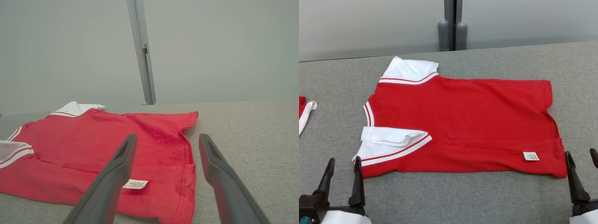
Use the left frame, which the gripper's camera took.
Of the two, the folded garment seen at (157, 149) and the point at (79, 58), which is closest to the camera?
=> It looks like the folded garment seen at (157, 149) is nearer.
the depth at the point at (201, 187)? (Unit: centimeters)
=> That's 18.9cm.
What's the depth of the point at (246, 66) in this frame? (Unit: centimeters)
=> Its depth is about 61.1cm.
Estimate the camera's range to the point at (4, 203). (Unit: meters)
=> The point at (4, 203) sits about 0.216m away.
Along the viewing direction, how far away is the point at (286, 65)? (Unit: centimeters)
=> About 57.4cm from the camera.
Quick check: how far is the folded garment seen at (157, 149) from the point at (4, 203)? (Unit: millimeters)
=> approx 232mm
